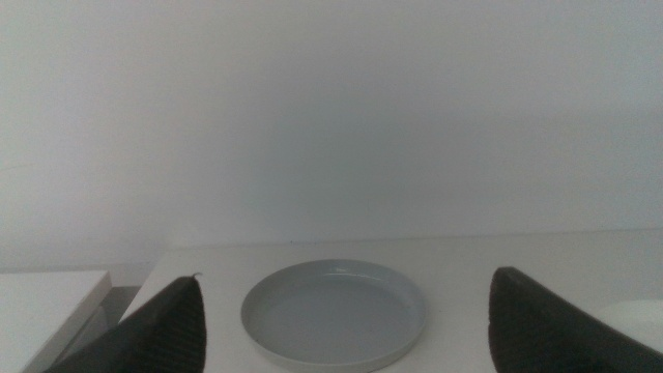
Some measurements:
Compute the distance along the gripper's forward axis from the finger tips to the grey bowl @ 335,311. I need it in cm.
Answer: That'd be 30.2 centimeters.
